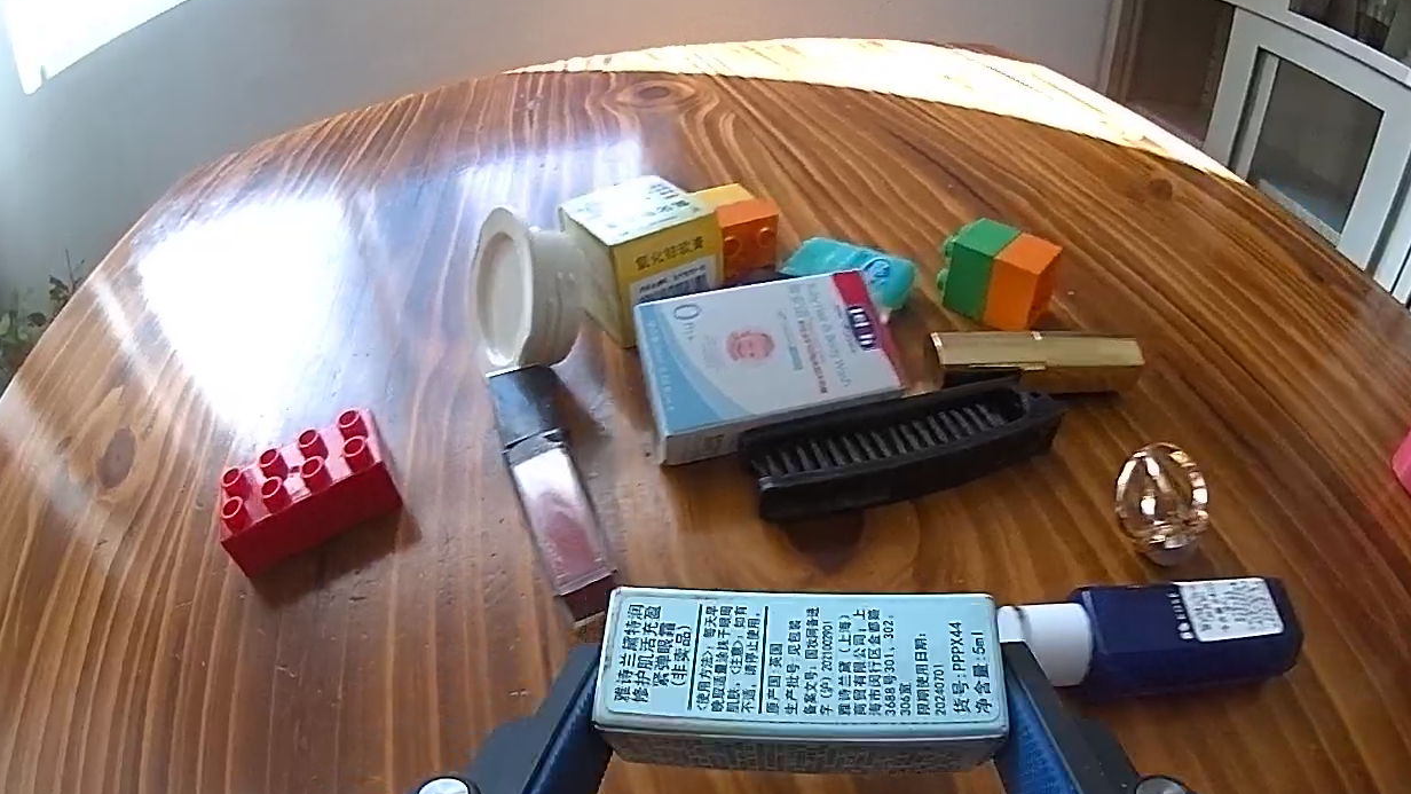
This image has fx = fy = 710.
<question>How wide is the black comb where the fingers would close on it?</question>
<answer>3.1 centimeters.</answer>
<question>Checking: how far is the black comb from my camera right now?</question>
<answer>20.8 centimeters.</answer>
